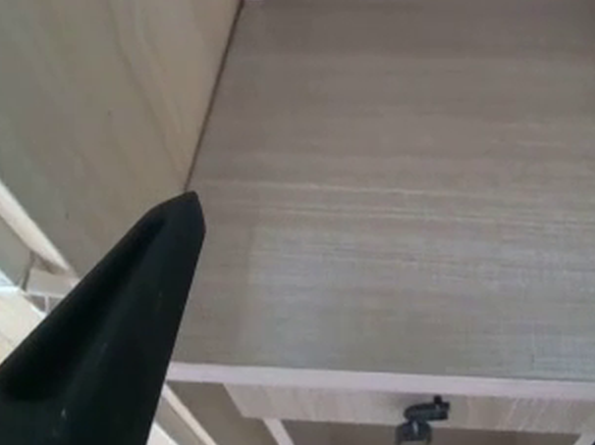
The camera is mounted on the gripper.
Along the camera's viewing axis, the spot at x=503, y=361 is 34.6 cm out.
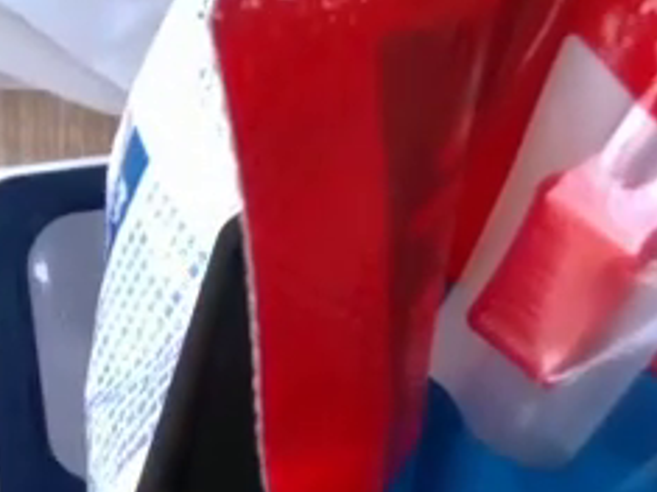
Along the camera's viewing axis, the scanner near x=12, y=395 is 20.9 cm out.
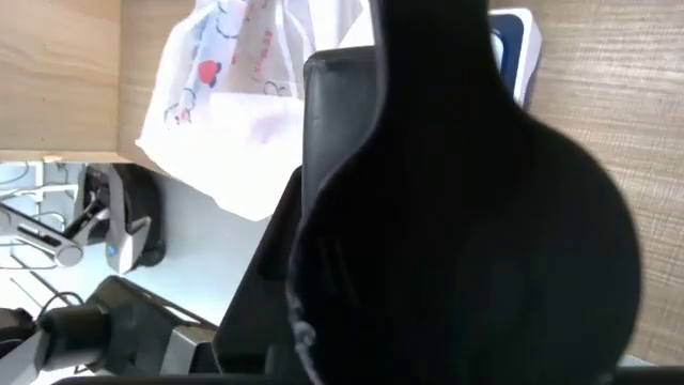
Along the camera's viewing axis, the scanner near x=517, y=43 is 25.6 cm out.
